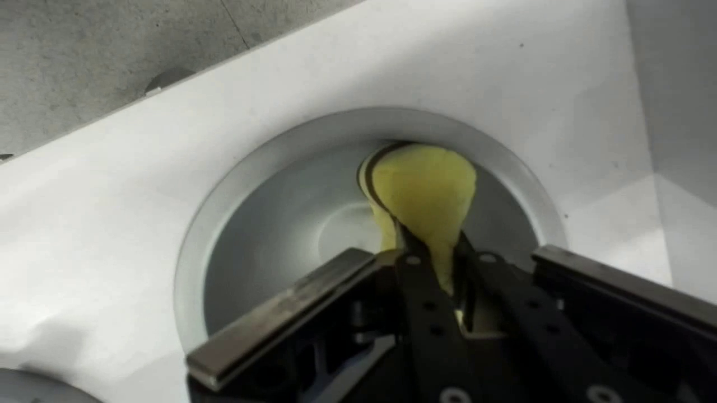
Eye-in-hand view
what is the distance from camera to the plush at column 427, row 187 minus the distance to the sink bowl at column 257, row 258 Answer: -3.2 centimeters
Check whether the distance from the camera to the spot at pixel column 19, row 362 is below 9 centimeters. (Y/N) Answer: N
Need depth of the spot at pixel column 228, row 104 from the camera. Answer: 15.2 centimeters
